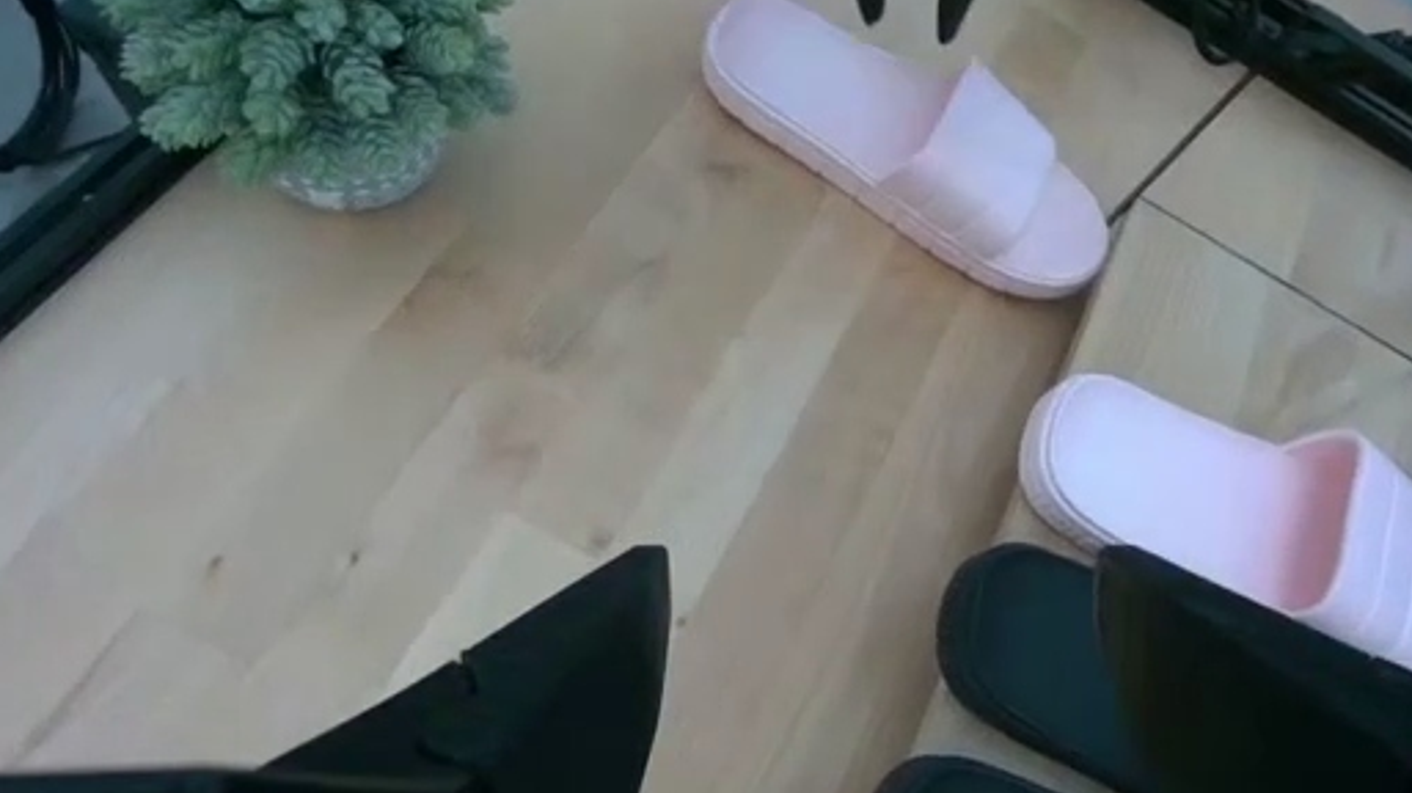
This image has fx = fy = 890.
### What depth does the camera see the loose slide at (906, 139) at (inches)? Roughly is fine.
19 in

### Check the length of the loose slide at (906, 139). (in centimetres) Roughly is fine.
25 cm

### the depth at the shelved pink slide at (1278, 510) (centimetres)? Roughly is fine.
41 cm

